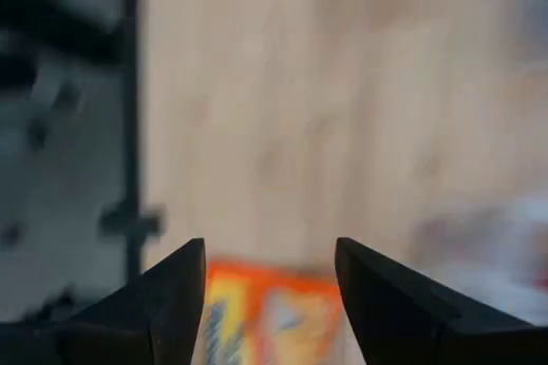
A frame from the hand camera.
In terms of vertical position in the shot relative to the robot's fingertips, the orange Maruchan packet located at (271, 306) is further down.
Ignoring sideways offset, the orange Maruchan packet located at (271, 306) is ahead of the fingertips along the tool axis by 6.5 inches.
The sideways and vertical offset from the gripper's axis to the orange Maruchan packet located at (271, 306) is 0.6 inches right and 6.1 inches down.
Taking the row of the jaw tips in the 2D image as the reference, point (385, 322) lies below it.
